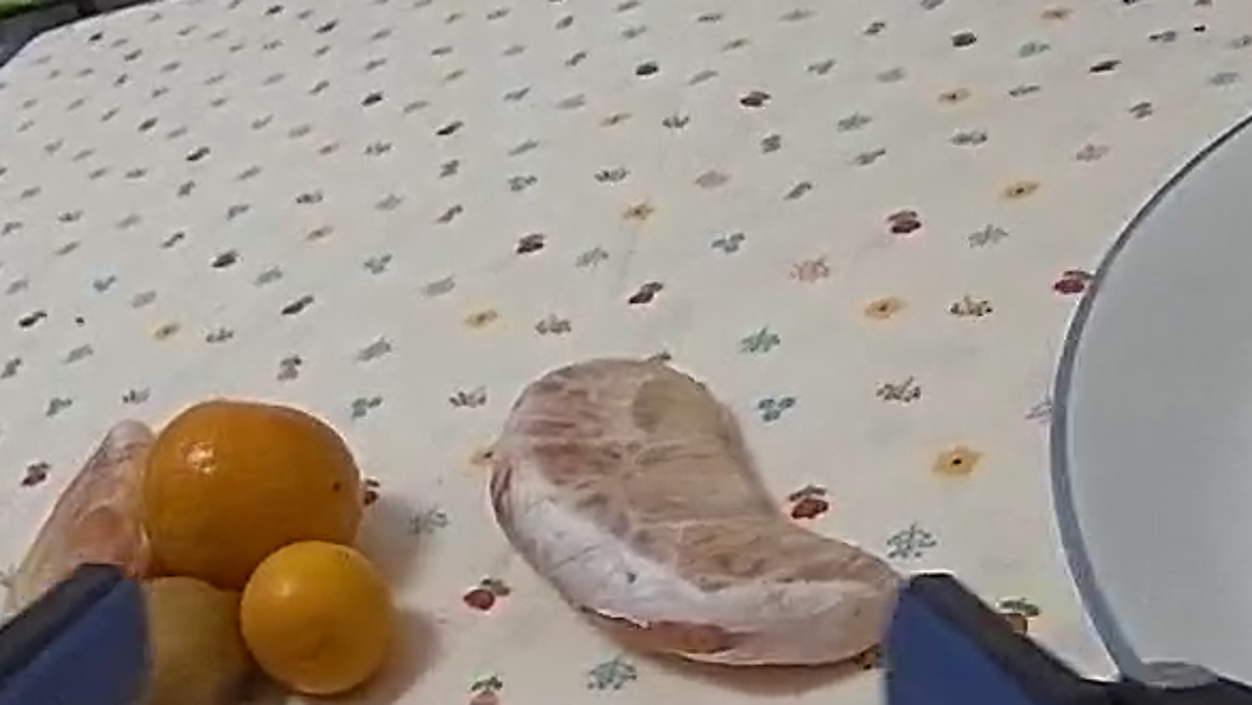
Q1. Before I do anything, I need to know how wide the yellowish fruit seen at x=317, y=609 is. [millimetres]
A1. 24 millimetres

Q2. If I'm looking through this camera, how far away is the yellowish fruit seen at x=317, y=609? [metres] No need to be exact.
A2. 0.24 metres

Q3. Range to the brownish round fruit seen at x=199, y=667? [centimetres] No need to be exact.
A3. 25 centimetres

